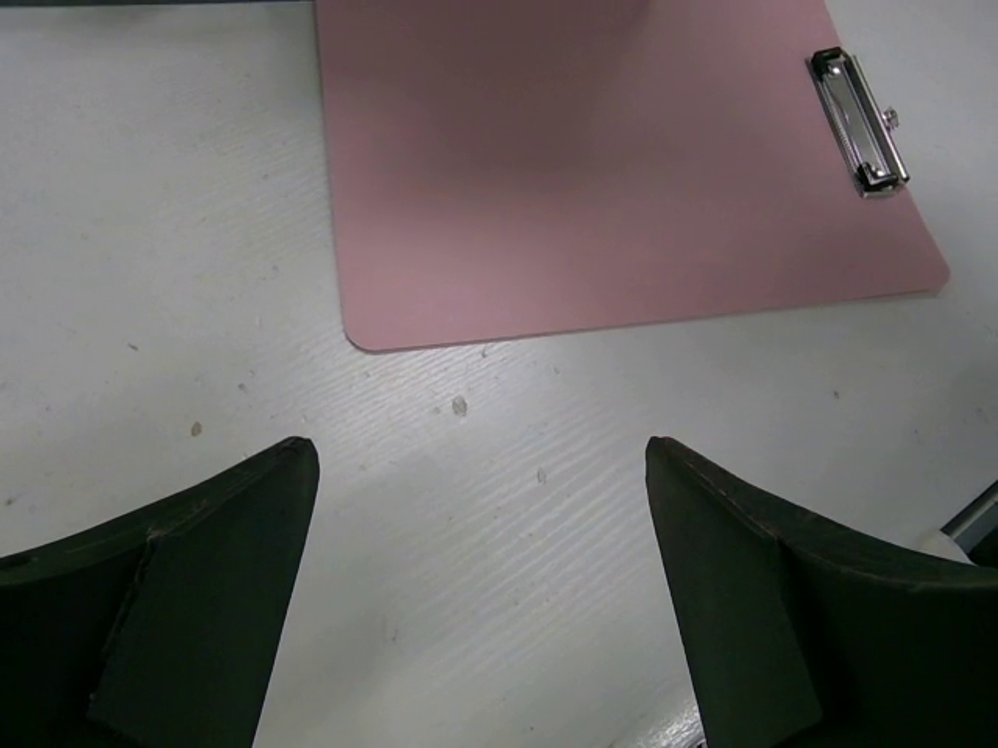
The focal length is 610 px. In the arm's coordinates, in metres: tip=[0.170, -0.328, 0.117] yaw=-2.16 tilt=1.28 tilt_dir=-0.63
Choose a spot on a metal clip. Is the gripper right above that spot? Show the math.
Metal clip: at (861, 125)
Spot straight below the gripper: (458, 522)
Error right in the image ~ 0.226 m
Error up in the image ~ 0.227 m
Image right, in the arm's axes = (cos(yaw), sin(yaw)) = (cos(-2.16), sin(-2.16)) = (-0.556, -0.831)
Image up, in the arm's axes = (-sin(yaw), cos(yaw)) = (0.831, -0.556)
Move = error right * image right + error up * image up = 0.226 * (-0.556, -0.831) + 0.227 * (0.831, -0.556) = (0.063, -0.314) m
Goal = tip + move = (0.170, -0.328) + (0.063, -0.314) = (0.233, -0.642) m
Length of the move = sqrt(0.063**2 + (-0.314)**2) = 0.320 m
Lined up (within 0.02 m)? 0.320 >= 0.02, so no
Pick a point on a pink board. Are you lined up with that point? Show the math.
Pink board: at (552, 164)
Spot straight below the gripper: (458, 522)
Error right in the image ~ 0.044 m
Error up in the image ~ 0.182 m
Image right, in the arm's axes = (cos(yaw), sin(yaw)) = (cos(-2.16), sin(-2.16)) = (-0.556, -0.831)
Image up, in the arm's axes = (-sin(yaw), cos(yaw)) = (0.831, -0.556)
Move = error right * image right + error up * image up = 0.044 * (-0.556, -0.831) + 0.182 * (0.831, -0.556) = (0.127, -0.138) m
Goal = tip + move = (0.170, -0.328) + (0.127, -0.138) = (0.297, -0.466) m
Length of the move = sqrt(0.127**2 + (-0.138)**2) = 0.188 m
Lined up (within 0.02 m)? 0.188 >= 0.02, so no
